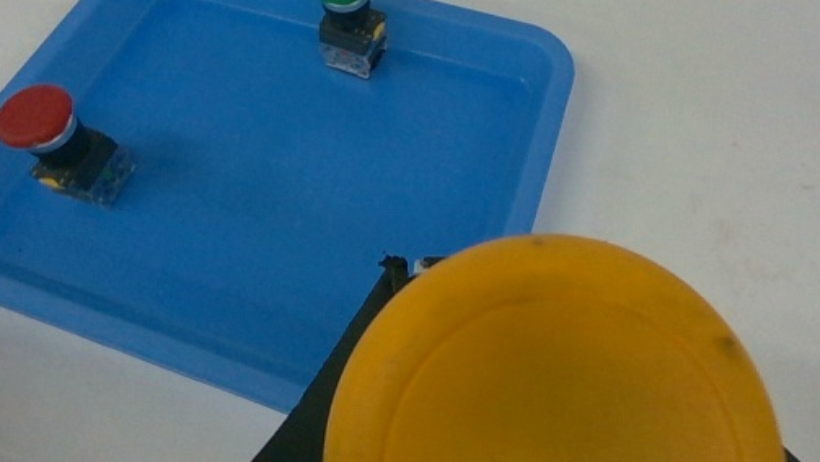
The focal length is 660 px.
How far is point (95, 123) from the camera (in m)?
0.414
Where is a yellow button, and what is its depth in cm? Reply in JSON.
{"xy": [556, 389], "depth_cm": 6.4}
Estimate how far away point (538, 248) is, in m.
0.069
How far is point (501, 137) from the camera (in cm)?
40.5
